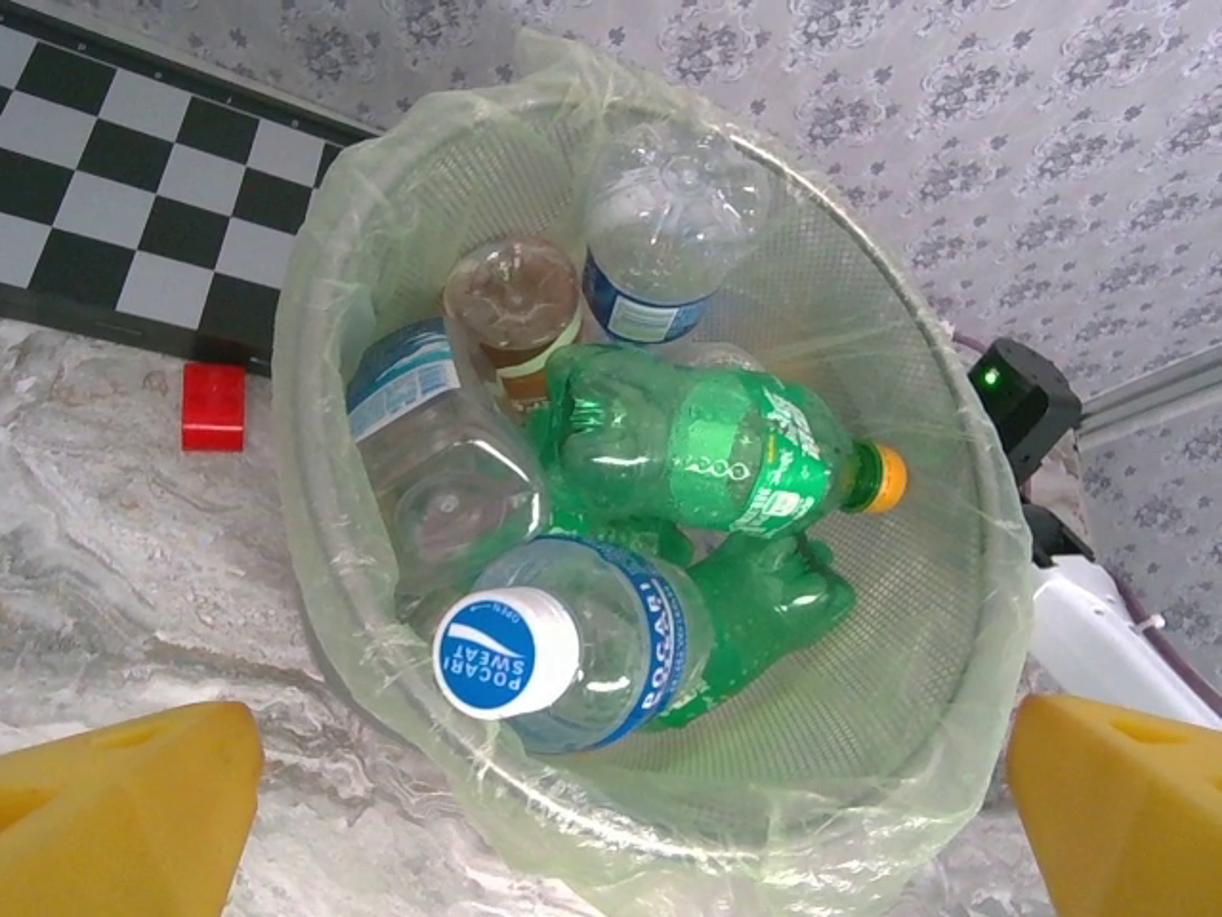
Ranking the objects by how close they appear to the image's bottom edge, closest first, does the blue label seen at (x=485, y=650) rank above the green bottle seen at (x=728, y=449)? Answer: yes
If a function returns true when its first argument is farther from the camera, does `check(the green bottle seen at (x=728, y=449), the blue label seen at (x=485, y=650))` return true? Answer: yes
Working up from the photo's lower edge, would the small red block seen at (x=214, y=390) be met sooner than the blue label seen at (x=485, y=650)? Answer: no
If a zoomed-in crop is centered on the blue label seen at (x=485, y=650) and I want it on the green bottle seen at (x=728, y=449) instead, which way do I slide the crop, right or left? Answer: right
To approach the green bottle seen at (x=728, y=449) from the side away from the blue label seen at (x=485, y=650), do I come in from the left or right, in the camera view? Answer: right
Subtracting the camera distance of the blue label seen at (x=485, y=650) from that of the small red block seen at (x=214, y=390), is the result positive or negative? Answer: positive
